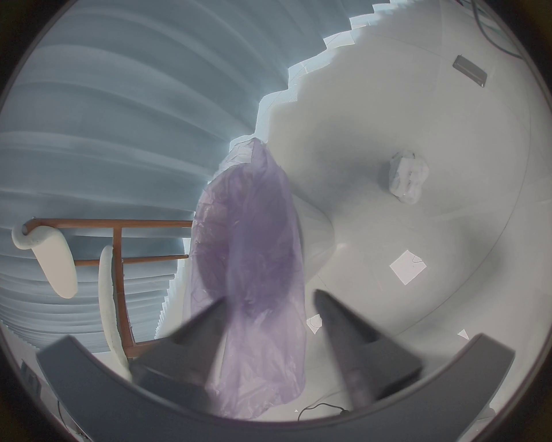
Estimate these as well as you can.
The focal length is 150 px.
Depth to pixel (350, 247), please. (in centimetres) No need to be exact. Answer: 32 cm
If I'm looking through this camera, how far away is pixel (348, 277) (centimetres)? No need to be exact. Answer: 31 cm
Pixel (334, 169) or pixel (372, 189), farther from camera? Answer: pixel (334, 169)
